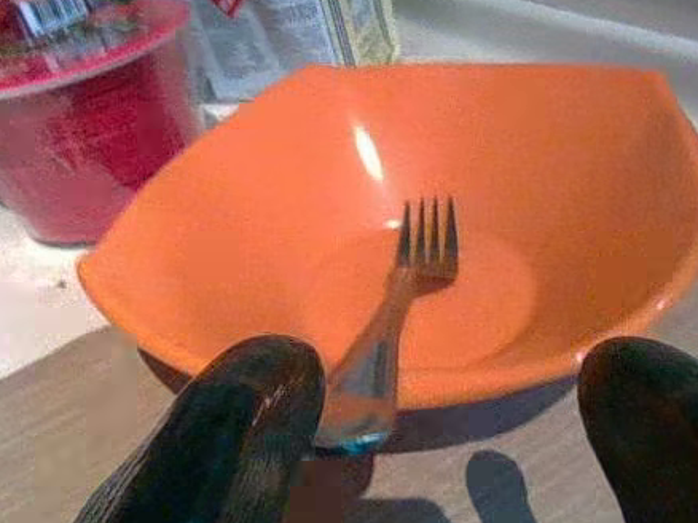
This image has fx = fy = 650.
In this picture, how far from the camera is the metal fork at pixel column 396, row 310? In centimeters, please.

23

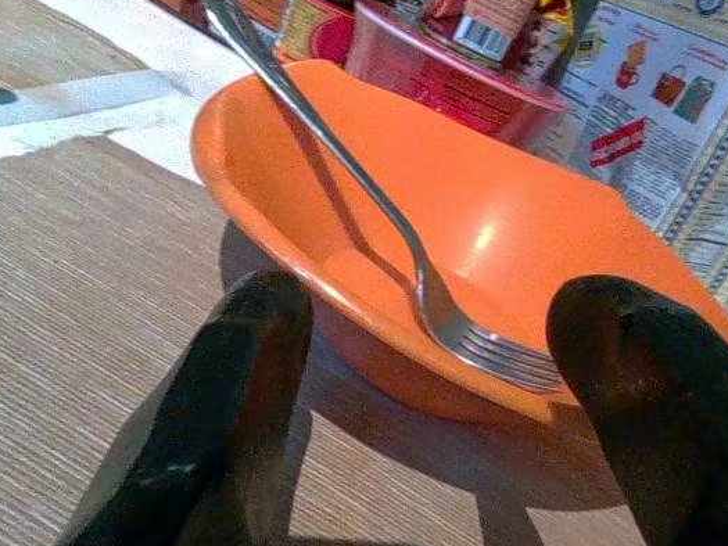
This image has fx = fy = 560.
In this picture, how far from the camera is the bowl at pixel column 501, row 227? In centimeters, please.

25

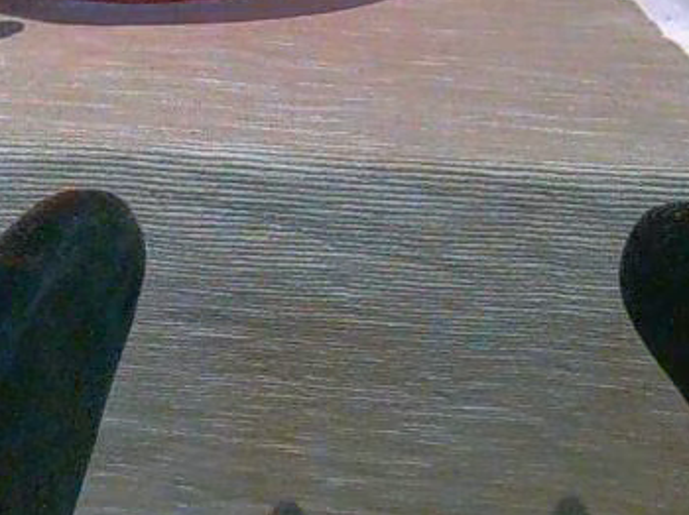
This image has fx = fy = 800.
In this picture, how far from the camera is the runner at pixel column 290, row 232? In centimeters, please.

16

